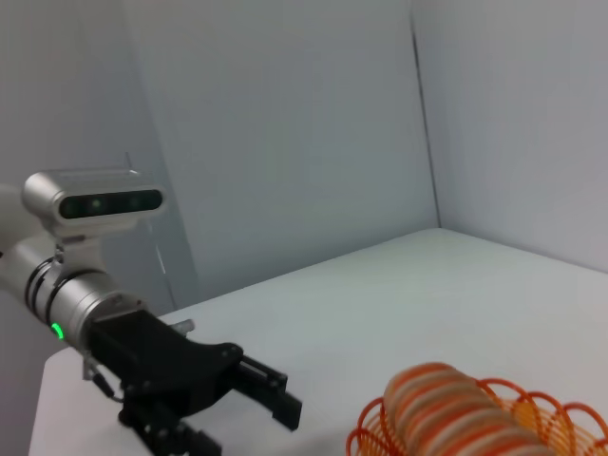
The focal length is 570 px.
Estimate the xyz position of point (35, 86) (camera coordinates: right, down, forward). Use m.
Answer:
(-0.490, -0.255, 1.037)

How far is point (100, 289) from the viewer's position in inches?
15.64

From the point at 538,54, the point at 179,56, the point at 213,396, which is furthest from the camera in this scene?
the point at 179,56

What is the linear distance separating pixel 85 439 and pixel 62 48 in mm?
766

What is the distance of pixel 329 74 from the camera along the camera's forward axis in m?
0.853

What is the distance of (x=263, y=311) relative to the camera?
0.729 metres

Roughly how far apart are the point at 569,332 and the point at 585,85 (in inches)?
10.03

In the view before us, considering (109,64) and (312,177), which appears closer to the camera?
(312,177)

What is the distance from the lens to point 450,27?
78.6 cm

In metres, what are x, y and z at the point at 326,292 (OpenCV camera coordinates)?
(0.021, 0.082, 0.746)

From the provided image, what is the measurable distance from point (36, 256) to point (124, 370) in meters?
0.148

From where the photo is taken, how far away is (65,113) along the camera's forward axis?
3.477ft

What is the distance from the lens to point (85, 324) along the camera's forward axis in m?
0.379

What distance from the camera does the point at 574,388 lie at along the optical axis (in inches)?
17.13

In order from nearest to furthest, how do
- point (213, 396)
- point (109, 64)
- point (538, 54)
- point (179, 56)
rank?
point (213, 396)
point (538, 54)
point (179, 56)
point (109, 64)

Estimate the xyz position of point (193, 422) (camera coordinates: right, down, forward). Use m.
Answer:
(-0.103, 0.169, 0.509)

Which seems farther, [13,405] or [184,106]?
[13,405]

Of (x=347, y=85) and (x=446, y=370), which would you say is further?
(x=347, y=85)

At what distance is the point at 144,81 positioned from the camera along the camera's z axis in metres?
0.784

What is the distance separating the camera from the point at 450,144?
86.0 centimetres

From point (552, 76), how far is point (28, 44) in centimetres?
86.7

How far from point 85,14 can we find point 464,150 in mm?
706

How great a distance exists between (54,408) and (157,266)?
60.6cm
